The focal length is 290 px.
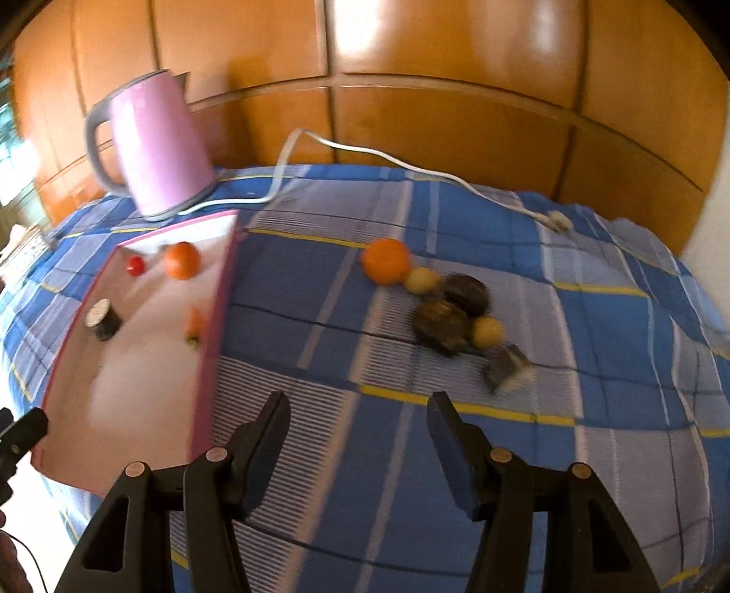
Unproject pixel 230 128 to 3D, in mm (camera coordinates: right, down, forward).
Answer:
(-256, -331, 460)

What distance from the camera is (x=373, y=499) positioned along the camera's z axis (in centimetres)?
13.5

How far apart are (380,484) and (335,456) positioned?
0.104ft

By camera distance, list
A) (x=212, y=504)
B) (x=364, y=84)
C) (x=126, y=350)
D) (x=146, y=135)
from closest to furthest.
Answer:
(x=212, y=504), (x=126, y=350), (x=146, y=135), (x=364, y=84)

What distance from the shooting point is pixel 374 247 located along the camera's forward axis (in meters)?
0.25

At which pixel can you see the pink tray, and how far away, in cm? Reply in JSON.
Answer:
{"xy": [211, 338], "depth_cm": 18.9}

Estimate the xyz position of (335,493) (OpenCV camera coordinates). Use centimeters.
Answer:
(-1.6, 11.0, 13.7)

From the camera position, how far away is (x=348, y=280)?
0.878ft

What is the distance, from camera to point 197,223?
0.989 feet

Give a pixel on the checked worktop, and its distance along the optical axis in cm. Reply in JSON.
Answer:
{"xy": [579, 367], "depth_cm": 19.4}

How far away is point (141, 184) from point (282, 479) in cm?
45.4

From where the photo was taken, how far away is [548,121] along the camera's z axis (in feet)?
1.08

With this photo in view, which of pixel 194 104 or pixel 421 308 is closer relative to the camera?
pixel 421 308

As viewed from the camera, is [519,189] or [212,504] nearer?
[212,504]

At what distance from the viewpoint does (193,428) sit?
13.2 cm

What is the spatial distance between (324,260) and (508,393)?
205mm

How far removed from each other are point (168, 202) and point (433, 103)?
43.3 centimetres

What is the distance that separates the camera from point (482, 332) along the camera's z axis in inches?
7.95

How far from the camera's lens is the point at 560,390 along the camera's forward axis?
0.18 metres
